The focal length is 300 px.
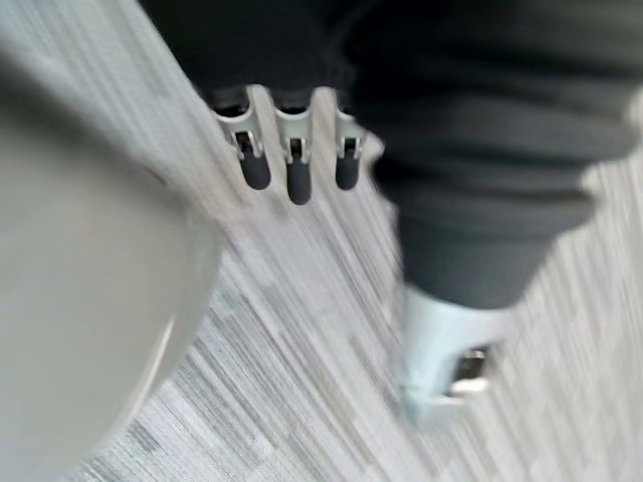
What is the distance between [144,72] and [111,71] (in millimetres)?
46

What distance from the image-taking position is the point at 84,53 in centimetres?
45.5

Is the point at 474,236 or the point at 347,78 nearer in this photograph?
the point at 347,78

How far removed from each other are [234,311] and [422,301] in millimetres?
521

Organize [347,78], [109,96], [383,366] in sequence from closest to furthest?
[347,78] < [109,96] < [383,366]

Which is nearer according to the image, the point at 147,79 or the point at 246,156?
the point at 246,156

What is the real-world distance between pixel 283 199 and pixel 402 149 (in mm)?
573

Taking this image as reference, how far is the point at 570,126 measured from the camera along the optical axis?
0.049 metres

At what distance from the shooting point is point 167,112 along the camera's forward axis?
20.15 inches

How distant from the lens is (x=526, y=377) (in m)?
1.082

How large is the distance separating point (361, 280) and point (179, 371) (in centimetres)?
41.2

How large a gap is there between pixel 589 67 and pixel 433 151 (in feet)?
0.087

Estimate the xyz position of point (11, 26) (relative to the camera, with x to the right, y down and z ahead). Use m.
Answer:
(-0.446, -0.312, 0.410)

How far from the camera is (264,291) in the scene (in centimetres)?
60.9

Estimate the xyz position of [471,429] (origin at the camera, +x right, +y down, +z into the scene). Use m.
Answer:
(0.438, 0.555, 0.935)

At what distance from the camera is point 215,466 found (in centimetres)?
57.1

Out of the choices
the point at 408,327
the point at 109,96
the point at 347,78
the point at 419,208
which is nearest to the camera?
the point at 347,78

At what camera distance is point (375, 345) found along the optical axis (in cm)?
75.0

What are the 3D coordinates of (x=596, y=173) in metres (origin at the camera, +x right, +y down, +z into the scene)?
(1.130, -0.322, 1.285)

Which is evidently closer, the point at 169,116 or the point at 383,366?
the point at 169,116

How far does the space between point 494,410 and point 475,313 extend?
111.8cm

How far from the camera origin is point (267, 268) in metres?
0.609

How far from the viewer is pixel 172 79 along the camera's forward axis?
514mm
